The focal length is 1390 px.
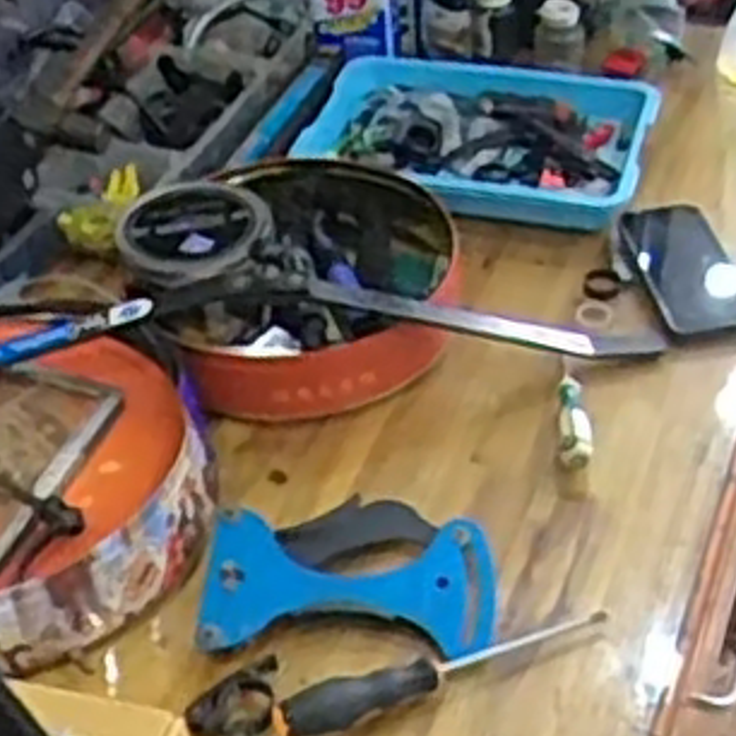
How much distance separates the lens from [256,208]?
1.15 m

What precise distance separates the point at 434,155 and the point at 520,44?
0.807 ft

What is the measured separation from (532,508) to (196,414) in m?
0.26

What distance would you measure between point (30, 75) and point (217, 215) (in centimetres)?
34.7

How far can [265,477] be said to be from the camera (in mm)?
1075

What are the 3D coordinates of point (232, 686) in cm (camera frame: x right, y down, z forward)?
(-8.5, 20.1, 89.2)

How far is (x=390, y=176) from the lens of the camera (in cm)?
129.3

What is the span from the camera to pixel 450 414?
3.610 feet

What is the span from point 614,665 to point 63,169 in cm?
68.2

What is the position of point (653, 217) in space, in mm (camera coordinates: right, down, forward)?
(267, -141, 1291)

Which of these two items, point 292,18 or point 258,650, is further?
point 292,18

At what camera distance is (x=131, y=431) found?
102.3 centimetres

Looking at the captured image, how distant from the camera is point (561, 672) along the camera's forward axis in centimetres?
90.8

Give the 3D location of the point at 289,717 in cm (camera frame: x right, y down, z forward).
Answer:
(-4.8, 21.5, 86.6)

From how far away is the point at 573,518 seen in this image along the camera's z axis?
1.02 metres

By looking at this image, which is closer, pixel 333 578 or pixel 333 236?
pixel 333 578

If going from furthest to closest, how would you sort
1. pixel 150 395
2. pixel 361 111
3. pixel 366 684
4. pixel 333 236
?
1. pixel 361 111
2. pixel 333 236
3. pixel 150 395
4. pixel 366 684

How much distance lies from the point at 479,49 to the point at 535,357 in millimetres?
516

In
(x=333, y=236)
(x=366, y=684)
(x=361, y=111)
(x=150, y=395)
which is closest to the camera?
(x=366, y=684)

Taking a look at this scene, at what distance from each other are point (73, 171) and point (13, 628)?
1.702ft

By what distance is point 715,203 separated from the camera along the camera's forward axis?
144.1 cm

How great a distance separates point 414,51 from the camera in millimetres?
1496

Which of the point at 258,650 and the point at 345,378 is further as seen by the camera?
the point at 345,378
